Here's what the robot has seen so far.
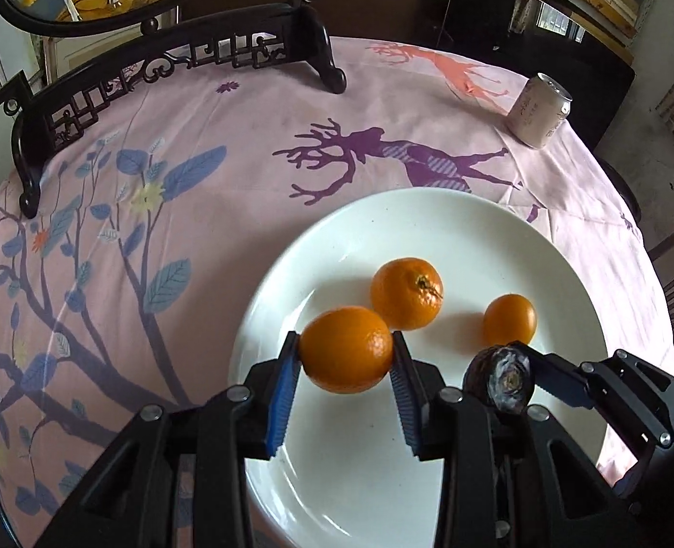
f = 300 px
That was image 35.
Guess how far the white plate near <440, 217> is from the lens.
18.9 cm

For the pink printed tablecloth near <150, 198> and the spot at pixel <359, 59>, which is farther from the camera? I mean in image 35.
the spot at pixel <359, 59>

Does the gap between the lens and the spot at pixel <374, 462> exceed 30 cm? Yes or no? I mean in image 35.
no

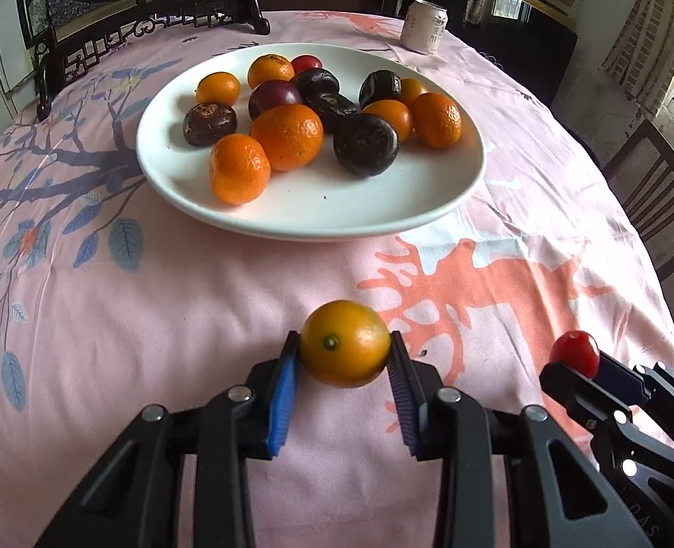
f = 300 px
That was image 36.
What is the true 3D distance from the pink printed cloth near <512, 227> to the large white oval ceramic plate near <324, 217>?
13.8 cm

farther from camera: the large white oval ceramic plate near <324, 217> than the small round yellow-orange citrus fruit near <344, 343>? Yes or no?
yes

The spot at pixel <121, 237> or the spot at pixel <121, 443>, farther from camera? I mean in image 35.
the spot at pixel <121, 237>

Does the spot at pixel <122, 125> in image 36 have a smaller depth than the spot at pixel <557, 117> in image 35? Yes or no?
yes

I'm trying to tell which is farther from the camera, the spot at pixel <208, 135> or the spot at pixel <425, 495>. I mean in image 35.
the spot at pixel <208, 135>

